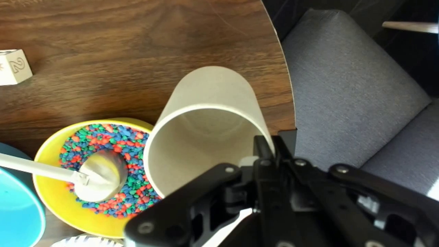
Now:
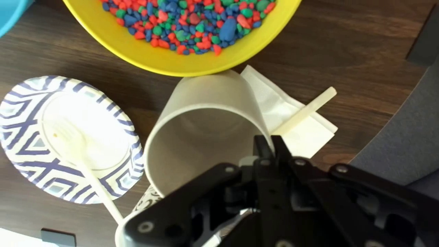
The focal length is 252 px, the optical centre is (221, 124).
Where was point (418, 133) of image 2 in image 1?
[371, 109]
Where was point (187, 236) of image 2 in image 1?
on the gripper
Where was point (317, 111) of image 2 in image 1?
hidden
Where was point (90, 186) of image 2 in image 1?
out of view
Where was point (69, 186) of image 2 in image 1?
out of view
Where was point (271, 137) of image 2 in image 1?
on the gripper
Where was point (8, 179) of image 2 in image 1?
out of view
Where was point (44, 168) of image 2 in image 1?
out of view
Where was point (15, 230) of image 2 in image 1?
out of view
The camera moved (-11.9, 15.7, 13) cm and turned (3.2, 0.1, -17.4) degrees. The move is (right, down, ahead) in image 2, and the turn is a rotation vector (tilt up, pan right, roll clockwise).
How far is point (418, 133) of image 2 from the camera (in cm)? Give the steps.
In image 1: (371, 109)
Lens distortion: small
With the camera's turn undone = (371, 109) rotated by (-3.2, -0.1, 17.4) degrees = (366, 168)
Parallax in x = 366 − 418 = -52 px
Pixels from centre = 366 − 221 = 145 px
Depth = (focal length × move right − pixels from centre × move ahead) / parallax = (252 × (-11.9) − 145 × 13) / (-52) = (-2998.8 − 1885) / (-52) = -4883.8 / (-52) = 93.9 cm
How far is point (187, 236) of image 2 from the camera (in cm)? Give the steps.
In image 1: it moves with the camera, so can't triangulate
Depth ≈ 8.7 cm
